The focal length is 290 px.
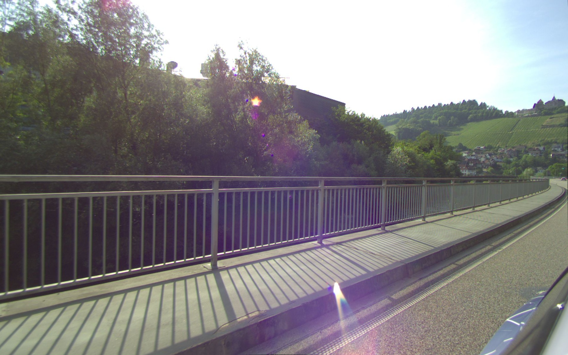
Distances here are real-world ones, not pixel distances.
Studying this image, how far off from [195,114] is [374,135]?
129 ft

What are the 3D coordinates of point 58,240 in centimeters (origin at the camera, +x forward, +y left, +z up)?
(1969, 1488, -430)

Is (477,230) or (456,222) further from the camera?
(456,222)

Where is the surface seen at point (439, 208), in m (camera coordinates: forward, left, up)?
(8.95, -4.84, -1.02)

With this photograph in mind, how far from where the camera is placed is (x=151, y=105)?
15352 millimetres

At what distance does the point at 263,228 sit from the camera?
95.0 ft

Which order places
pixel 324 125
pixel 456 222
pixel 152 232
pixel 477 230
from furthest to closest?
pixel 324 125
pixel 152 232
pixel 456 222
pixel 477 230

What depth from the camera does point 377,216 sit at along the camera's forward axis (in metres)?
6.71

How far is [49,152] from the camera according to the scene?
15.0m

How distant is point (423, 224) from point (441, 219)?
1.35m

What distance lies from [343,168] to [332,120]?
34.7 feet

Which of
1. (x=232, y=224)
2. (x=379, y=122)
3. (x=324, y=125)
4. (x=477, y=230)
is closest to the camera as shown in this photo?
(x=477, y=230)

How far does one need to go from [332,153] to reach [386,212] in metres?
32.4

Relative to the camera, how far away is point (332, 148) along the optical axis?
3914 centimetres

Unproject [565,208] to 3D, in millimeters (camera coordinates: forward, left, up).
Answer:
(14040, -13640, -1588)

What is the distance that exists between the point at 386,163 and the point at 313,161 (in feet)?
64.0

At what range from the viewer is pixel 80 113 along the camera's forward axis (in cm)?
1704

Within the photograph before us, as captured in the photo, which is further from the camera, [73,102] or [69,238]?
[73,102]

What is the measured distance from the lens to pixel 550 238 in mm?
7195

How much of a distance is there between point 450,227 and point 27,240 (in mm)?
21993

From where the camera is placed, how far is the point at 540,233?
25.8 feet

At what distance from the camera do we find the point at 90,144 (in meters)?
14.7

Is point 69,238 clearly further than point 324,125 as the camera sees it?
No
